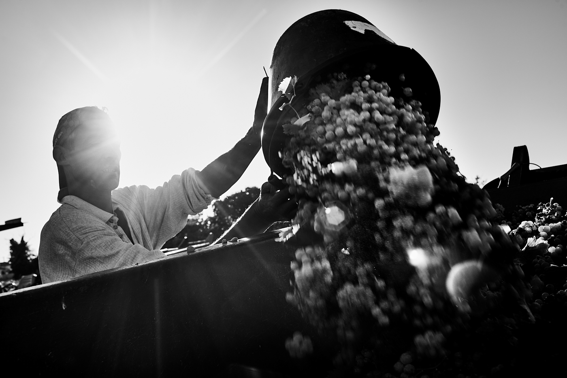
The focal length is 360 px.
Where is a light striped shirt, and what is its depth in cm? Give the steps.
Position in the image: (103, 234)
Opposite edges: (39, 258), (209, 195)
Size in the image = sqrt((209 - 39)^2 + (258 - 195)^2) = 181 px
Actual size: about 52.0 cm
Distance from the camera = focal length * actual size / size in the image = 360 * 52.0 / 181 = 103.4 cm
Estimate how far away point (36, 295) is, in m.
0.61
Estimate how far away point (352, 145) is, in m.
0.83
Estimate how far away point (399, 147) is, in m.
0.83
